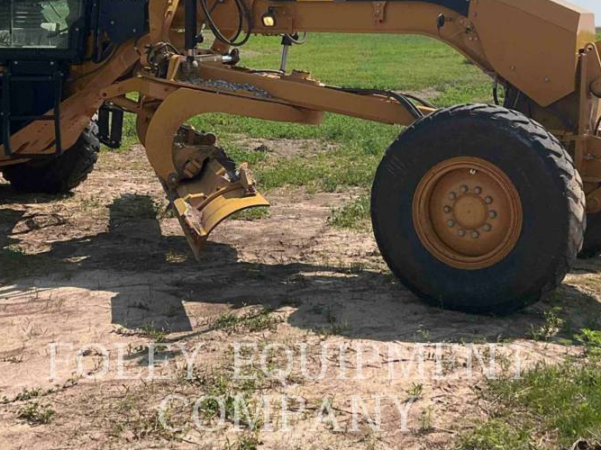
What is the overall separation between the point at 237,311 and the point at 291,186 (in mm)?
4387

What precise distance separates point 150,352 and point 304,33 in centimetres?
338

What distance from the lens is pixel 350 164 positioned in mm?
11895

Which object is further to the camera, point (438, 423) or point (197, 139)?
point (197, 139)

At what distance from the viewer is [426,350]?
5.46m

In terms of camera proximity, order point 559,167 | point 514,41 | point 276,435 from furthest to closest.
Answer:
point 514,41
point 559,167
point 276,435

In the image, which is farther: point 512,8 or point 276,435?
point 512,8

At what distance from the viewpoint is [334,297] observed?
6.58m

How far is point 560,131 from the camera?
22.5ft

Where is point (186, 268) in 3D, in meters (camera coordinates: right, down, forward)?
(-0.86, 0.32, 7.40)

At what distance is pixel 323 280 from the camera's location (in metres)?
7.04

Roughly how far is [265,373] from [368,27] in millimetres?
3283

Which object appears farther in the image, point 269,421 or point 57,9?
point 57,9

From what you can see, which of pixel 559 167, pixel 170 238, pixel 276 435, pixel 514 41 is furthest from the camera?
pixel 170 238

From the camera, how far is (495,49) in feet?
22.8

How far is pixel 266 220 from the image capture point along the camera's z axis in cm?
909

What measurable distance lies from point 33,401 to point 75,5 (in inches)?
179

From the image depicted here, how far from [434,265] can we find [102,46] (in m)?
3.87

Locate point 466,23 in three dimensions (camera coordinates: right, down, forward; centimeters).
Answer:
(120, -145, 701)

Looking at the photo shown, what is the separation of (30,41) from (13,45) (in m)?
0.15

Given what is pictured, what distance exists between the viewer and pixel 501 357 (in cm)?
536

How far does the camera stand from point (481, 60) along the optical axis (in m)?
7.02

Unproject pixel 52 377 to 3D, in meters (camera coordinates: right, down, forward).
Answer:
(-1.30, 0.80, 5.19)
